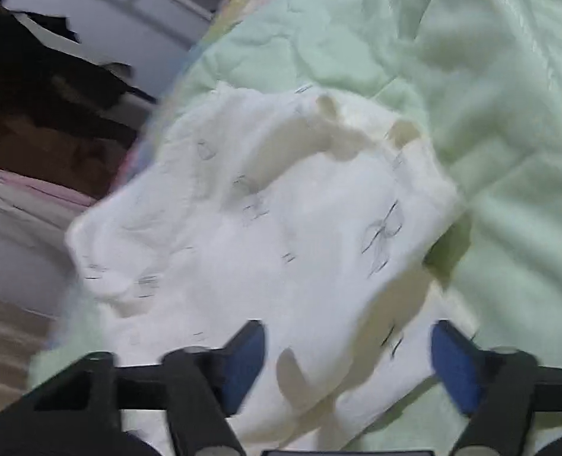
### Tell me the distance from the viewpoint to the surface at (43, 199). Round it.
Looks like 112 cm.

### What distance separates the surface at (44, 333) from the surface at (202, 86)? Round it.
About 168 cm.

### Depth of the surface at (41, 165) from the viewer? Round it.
Roughly 110 cm.

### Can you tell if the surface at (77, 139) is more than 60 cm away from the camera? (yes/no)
yes

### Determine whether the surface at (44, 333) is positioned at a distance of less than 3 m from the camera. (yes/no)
yes

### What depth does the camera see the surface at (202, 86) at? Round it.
Close to 39 cm.

